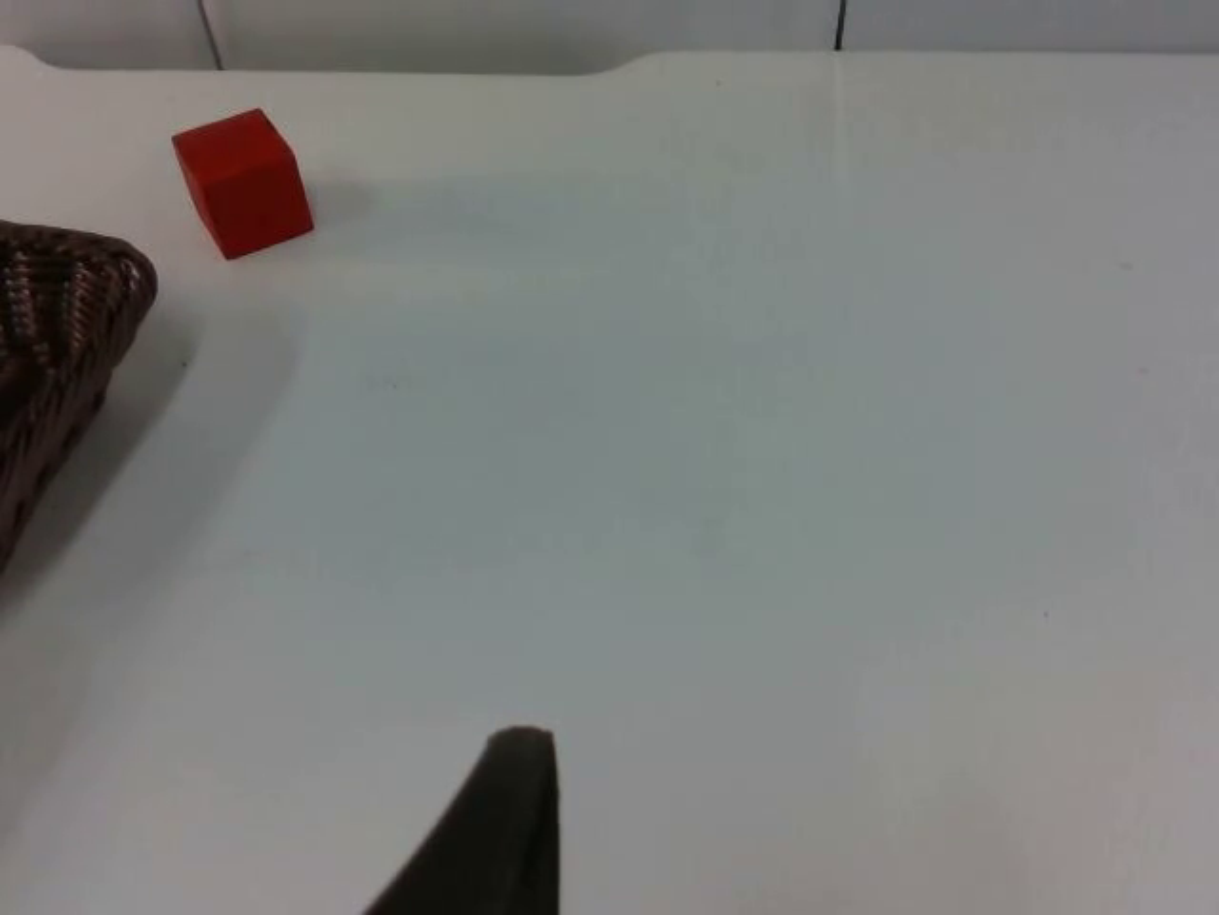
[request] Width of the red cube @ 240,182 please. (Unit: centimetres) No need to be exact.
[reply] 5 cm
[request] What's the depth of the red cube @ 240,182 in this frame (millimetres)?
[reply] 580 mm
